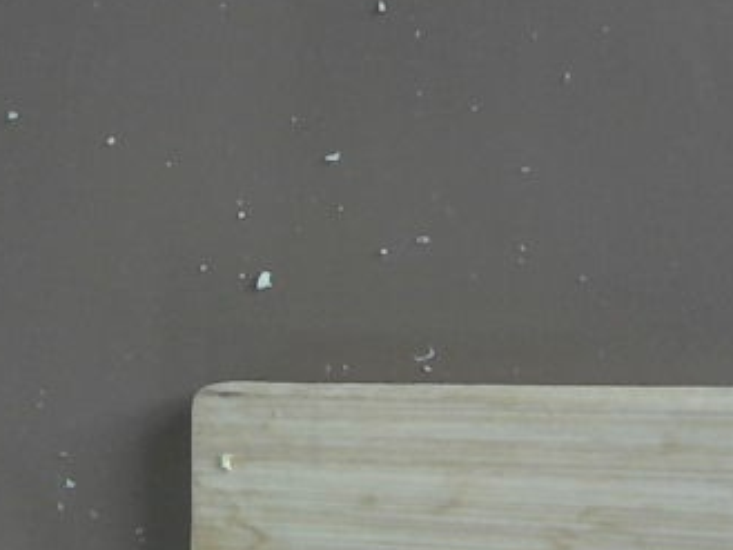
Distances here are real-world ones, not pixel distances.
**what is distance between pixel <292, 36> and pixel <542, 277>
Tell me briefly.**
distance from pixel <292, 36> to pixel <542, 277> is roughly 91 mm

**what is distance between pixel <584, 183> and pixel <702, 531>
Tell me briefly.**
distance from pixel <584, 183> to pixel <702, 531> is roughly 83 mm

**what is distance between pixel <495, 386> and pixel <38, 292>
Tell me briefly.**
distance from pixel <495, 386> to pixel <38, 292> is roughly 134 mm

